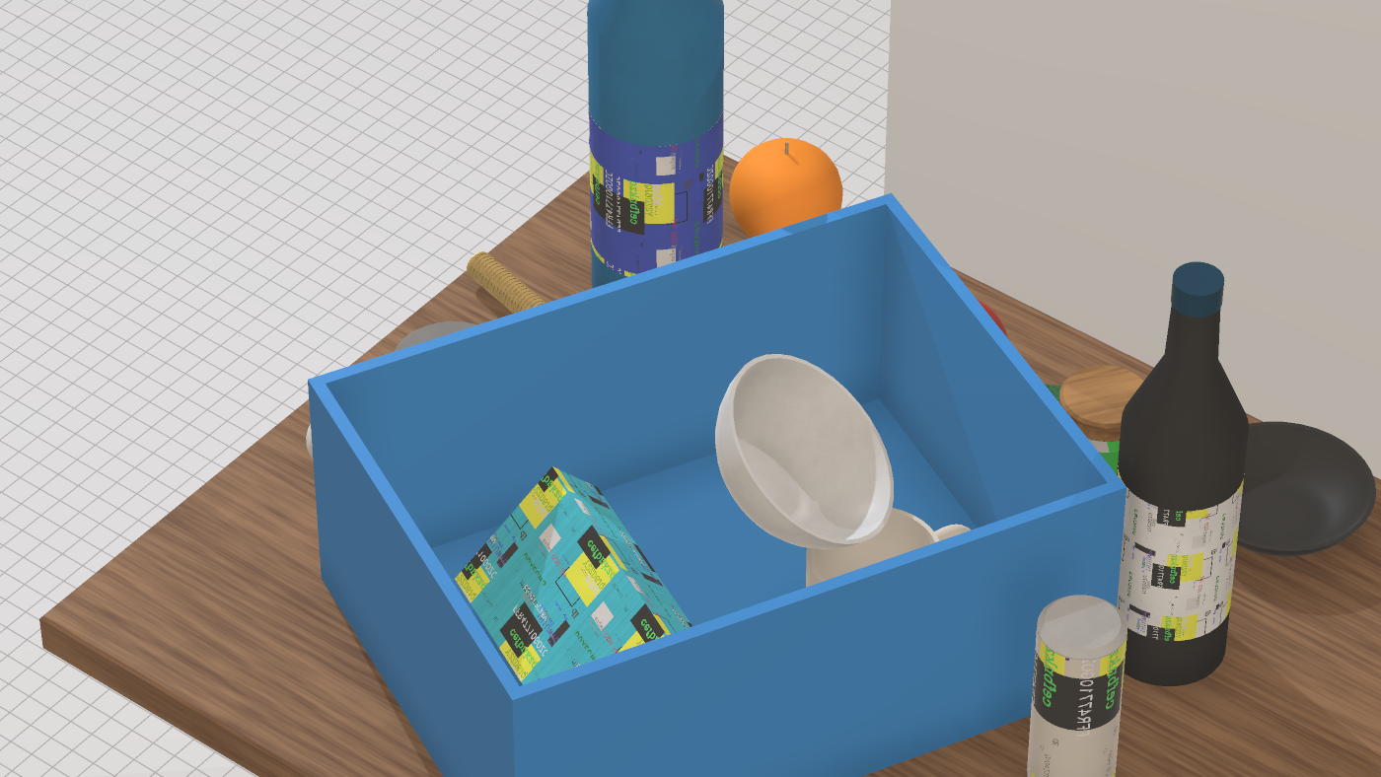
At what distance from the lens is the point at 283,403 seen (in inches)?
179.54

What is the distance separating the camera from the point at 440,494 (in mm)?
3129

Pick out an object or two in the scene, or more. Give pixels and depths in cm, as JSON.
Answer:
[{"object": "bottle", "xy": [1182, 494], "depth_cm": 296.1}, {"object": "bowl", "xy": [1301, 490], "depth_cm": 319.4}]

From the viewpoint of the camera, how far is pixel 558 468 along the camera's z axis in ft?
10.379

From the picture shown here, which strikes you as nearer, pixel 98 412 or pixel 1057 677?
pixel 1057 677

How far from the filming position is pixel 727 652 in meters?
2.886

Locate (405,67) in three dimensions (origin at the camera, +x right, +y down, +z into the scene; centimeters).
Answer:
(-28.1, -31.7, 492.1)

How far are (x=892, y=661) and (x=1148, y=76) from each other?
76.8cm

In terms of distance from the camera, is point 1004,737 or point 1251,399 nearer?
point 1004,737

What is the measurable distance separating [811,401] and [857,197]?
1714 millimetres

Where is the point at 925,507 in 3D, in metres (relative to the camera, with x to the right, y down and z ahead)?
(0.150, 0.076, 3.184)

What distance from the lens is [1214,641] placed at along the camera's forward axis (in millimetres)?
3061

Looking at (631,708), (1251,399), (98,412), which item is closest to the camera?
(631,708)

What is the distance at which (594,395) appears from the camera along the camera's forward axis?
3.136 meters

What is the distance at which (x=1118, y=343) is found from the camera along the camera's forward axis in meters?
3.770

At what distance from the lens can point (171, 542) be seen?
3164 millimetres

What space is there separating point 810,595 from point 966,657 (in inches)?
5.67

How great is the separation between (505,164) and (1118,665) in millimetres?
1972
